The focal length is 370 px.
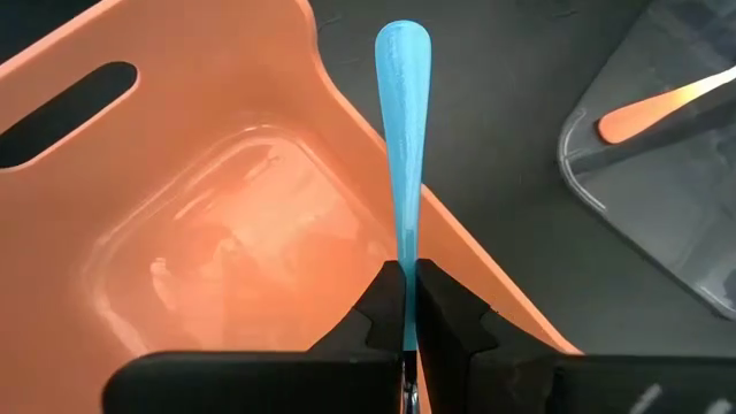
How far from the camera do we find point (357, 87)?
0.183 metres

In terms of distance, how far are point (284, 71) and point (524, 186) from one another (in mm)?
126

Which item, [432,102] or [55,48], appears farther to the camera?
[432,102]

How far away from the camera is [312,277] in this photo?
0.545ft

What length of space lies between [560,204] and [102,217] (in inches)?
8.12

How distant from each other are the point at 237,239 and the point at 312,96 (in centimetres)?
7.2

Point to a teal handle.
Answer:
[401, 137]

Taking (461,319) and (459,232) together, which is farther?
(459,232)

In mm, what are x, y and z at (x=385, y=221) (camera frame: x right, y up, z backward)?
(7, -5, -169)

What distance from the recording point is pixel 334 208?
0.561ft

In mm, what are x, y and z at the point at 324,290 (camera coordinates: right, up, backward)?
(-21, -36, -166)

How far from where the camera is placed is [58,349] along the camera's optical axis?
13.4cm

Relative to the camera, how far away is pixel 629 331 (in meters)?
0.183

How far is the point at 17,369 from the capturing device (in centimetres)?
12.2

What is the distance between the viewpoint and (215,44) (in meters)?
0.120

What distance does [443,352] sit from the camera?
71mm

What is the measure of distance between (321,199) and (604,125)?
0.484 feet

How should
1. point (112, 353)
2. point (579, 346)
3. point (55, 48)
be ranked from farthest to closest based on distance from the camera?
point (579, 346)
point (112, 353)
point (55, 48)
